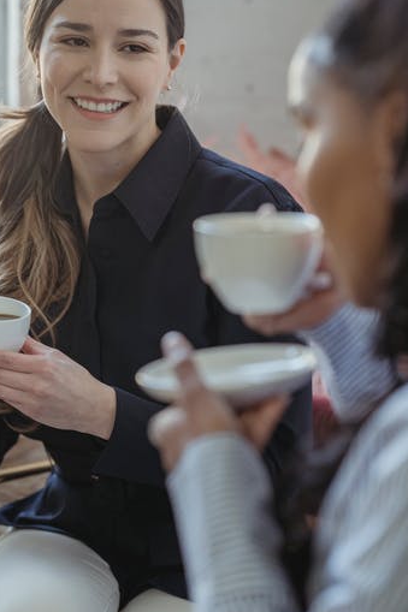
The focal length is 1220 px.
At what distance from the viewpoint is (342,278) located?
2.89ft

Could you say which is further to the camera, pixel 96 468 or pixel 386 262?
pixel 96 468

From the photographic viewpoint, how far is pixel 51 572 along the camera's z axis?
1.51 meters

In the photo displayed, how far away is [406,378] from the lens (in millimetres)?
1026

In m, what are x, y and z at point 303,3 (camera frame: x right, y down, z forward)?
(0.21, -0.65, 2.60)

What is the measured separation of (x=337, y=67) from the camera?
2.71 feet

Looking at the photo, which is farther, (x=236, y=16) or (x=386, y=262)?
(x=236, y=16)

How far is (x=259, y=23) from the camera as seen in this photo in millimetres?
2575

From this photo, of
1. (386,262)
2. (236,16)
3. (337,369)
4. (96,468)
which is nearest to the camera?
(386,262)

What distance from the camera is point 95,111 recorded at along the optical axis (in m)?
1.65

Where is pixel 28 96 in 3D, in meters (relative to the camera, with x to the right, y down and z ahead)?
(-0.36, -0.42, 2.47)

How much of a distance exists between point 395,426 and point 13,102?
1.83 meters

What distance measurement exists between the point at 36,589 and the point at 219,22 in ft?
4.76

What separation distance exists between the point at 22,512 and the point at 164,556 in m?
0.23

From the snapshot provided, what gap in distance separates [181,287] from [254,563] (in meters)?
0.80

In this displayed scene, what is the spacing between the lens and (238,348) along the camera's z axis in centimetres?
105

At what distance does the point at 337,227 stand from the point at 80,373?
2.02 ft

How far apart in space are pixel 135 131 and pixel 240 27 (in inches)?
38.1

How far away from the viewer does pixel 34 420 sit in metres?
1.57

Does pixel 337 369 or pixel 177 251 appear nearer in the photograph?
pixel 337 369

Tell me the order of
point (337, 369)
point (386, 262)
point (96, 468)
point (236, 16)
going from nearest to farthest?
point (386, 262) → point (337, 369) → point (96, 468) → point (236, 16)

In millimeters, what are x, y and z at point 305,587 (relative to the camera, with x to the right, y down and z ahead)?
(76, 213, 930)

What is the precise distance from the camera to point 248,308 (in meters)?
0.98
